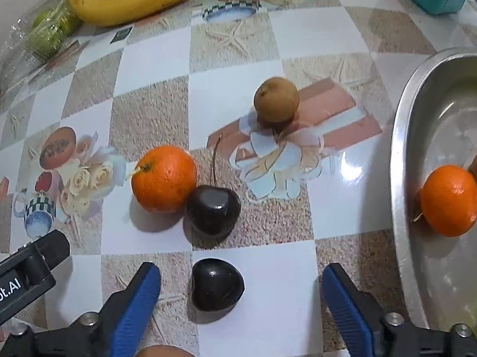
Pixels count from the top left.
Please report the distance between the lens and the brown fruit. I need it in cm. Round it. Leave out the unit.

13

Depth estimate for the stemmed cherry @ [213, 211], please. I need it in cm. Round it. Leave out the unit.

12

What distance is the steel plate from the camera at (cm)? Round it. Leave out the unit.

10

